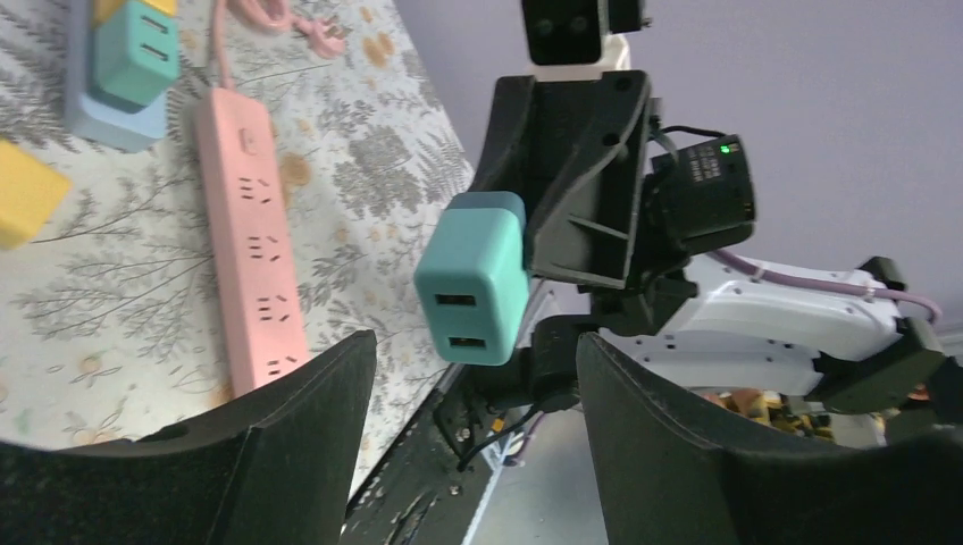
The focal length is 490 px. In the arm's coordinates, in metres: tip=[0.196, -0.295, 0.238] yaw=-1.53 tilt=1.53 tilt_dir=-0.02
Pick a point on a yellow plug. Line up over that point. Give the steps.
Yellow plug: at (34, 186)
Where the gripper would land: (477, 339)
Error right in the picture ~ -0.091 m
Error up in the picture ~ 0.100 m
Picture right, in the arm's axes = (cos(yaw), sin(yaw)) = (cos(-1.53), sin(-1.53)) = (0.041, -0.999)
Picture up, in the arm's axes = (-sin(yaw), cos(yaw)) = (0.999, 0.041)
Move = error right * picture right + error up * picture up = -0.091 * (0.041, -0.999) + 0.100 * (0.999, 0.041) = (0.096, 0.095) m
Goal = tip + move = (0.196, -0.295) + (0.096, 0.095) = (0.292, -0.200) m
Length of the move = sqrt(0.096**2 + 0.095**2) = 0.135 m
Already lined up (within 0.02 m)? 0.135 >= 0.02, so no
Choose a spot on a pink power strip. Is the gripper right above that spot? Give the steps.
Pink power strip: at (266, 340)
Where the gripper would land: (477, 339)
Error right in the picture ~ 0.047 m (measured parallel to the ground, though from here the point appears left of the landing spot)
Error up in the picture ~ 0.079 m
Picture right, in the arm's axes = (cos(yaw), sin(yaw)) = (cos(-1.53), sin(-1.53)) = (0.041, -0.999)
Picture up, in the arm's axes = (-sin(yaw), cos(yaw)) = (0.999, 0.041)
Move = error right * picture right + error up * picture up = 0.047 * (0.041, -0.999) + 0.079 * (0.999, 0.041) = (0.081, -0.044) m
Goal = tip + move = (0.196, -0.295) + (0.081, -0.044) = (0.277, -0.339) m
Length of the move = sqrt(0.081**2 + (-0.044)**2) = 0.092 m
Lined up (within 0.02 m)? 0.092 >= 0.02, so no
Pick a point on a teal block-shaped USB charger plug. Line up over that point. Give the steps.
Teal block-shaped USB charger plug: at (135, 40)
Where the gripper would land: (477, 339)
Error right in the picture ~ -0.099 m
Error up in the picture ~ 0.172 m
Picture right, in the arm's axes = (cos(yaw), sin(yaw)) = (cos(-1.53), sin(-1.53)) = (0.041, -0.999)
Picture up, in the arm's axes = (-sin(yaw), cos(yaw)) = (0.999, 0.041)
Move = error right * picture right + error up * picture up = -0.099 * (0.041, -0.999) + 0.172 * (0.999, 0.041) = (0.168, 0.106) m
Goal = tip + move = (0.196, -0.295) + (0.168, 0.106) = (0.364, -0.189) m
Length of the move = sqrt(0.168**2 + 0.106**2) = 0.199 m
Already lined up (within 0.02 m)? 0.199 >= 0.02, so no
